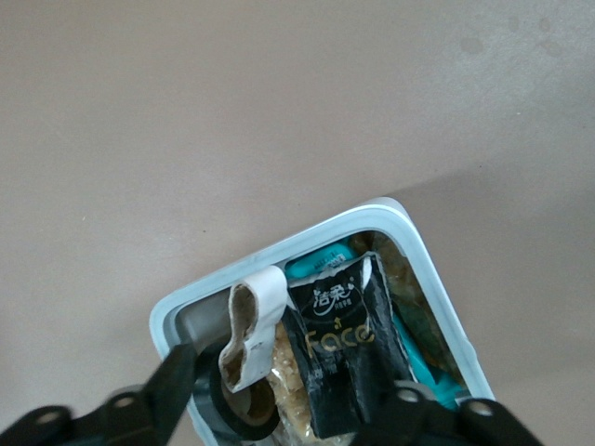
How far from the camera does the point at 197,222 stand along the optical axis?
30.9 centimetres

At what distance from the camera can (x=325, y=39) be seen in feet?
0.86

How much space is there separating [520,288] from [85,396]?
0.42 meters

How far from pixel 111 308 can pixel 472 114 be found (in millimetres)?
352

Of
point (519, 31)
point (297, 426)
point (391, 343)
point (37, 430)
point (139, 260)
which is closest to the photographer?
point (37, 430)

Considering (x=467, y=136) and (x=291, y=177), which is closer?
(x=467, y=136)

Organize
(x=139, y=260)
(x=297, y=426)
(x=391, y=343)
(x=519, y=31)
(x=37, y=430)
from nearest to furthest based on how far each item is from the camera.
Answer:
(x=37, y=430) → (x=391, y=343) → (x=297, y=426) → (x=519, y=31) → (x=139, y=260)

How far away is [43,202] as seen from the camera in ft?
1.13

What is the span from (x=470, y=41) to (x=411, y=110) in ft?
0.19

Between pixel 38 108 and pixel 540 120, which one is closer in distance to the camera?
pixel 540 120

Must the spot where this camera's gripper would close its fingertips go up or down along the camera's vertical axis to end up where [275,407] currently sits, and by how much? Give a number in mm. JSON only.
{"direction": "down", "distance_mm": 38}

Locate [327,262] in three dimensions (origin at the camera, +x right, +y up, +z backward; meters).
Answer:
(0.013, -0.018, -0.169)

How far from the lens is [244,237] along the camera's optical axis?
30.0cm

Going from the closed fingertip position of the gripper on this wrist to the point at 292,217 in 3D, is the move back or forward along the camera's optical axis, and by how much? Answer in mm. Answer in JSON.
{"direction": "forward", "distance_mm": 124}

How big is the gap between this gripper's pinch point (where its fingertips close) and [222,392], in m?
0.04

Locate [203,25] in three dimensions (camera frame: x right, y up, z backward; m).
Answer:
(-0.077, 0.158, -0.283)

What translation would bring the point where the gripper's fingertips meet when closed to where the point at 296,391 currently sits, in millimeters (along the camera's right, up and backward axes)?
(9, -23, -14)

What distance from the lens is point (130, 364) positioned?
1.142ft

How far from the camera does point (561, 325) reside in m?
0.25

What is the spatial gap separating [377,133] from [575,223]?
0.15 m

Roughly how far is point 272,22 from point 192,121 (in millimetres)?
99

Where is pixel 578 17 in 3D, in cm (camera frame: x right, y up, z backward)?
(17.4, 12.9, -22.3)

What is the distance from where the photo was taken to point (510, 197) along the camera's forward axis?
0.810ft

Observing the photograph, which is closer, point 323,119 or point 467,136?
point 467,136

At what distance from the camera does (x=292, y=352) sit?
172mm

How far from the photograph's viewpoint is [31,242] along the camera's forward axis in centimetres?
35.4

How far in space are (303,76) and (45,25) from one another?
239mm
